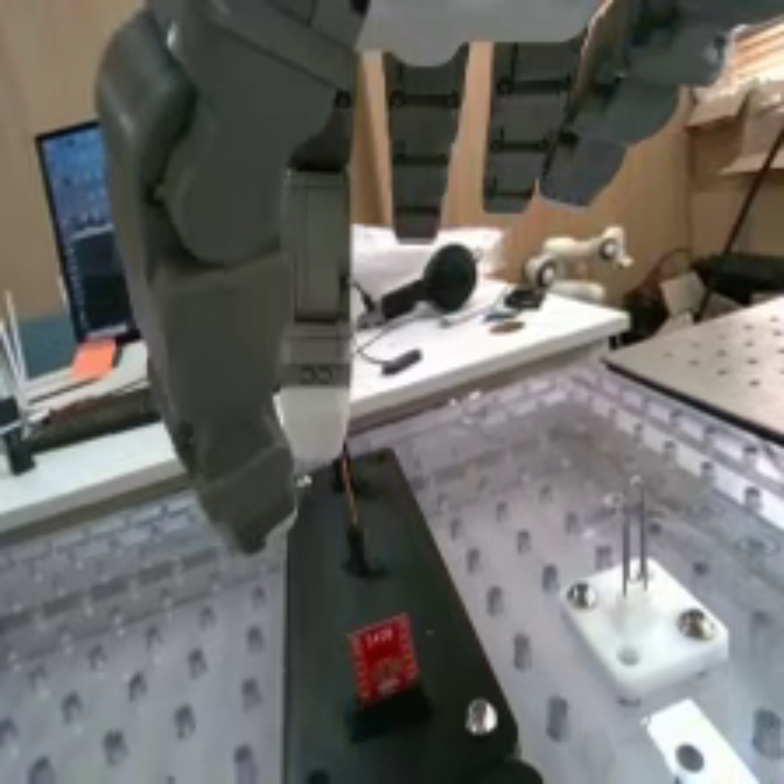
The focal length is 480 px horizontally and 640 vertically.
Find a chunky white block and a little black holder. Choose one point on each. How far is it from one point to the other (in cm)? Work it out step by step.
Chunky white block: pixel (645, 628), depth ≈ 15.8 cm
Little black holder: pixel (390, 715), depth ≈ 14.7 cm
Gap across the image ≈ 8.6 cm
Depth gap = 15.8 - 14.7 = 1.1 cm
Distance = √(gap across the image² + depth gap²) = √(8.6² + 1.1²) = 8.7 cm
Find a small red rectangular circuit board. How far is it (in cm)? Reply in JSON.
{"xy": [386, 656], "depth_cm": 15.0}
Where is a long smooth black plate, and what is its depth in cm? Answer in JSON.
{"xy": [313, 603], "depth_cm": 20.0}
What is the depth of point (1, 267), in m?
2.274
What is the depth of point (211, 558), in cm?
26.6
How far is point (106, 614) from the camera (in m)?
0.243
